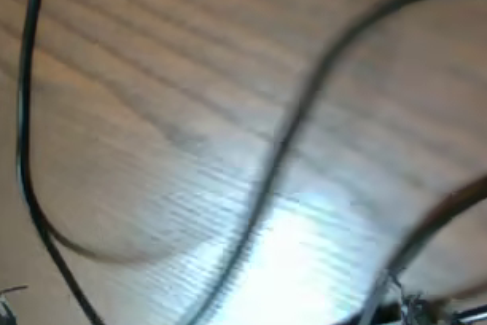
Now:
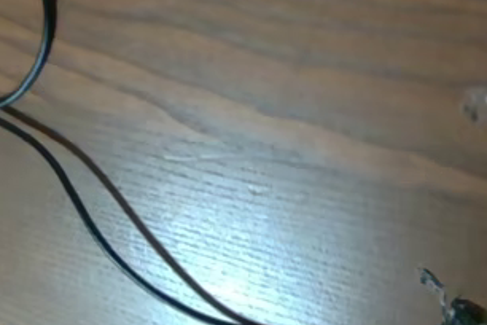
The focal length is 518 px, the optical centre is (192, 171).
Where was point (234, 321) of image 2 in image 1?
out of view
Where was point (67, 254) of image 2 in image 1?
out of view
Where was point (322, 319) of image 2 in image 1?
out of view
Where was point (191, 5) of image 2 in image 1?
out of view
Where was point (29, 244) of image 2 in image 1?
out of view
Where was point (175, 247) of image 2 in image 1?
out of view
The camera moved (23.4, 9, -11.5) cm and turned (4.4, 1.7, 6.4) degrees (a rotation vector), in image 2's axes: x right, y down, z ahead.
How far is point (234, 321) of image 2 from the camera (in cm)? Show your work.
Match in image 1: out of view, so can't triangulate
Depth ≈ 28.0 cm
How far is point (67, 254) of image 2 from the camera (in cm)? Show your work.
Match in image 1: out of view, so can't triangulate
Depth ≈ 30.8 cm
